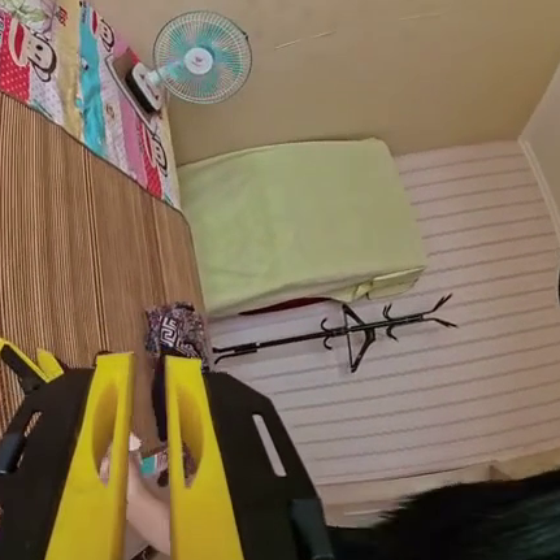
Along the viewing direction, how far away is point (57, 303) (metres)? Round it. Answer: Around 0.65 m.
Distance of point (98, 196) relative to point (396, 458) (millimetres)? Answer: roughly 2770 mm
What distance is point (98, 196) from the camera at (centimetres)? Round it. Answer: Maybe 92 cm.
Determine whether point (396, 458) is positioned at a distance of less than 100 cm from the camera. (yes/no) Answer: no
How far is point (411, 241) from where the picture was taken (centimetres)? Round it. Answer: 265 cm.
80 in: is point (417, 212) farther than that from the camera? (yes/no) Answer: yes
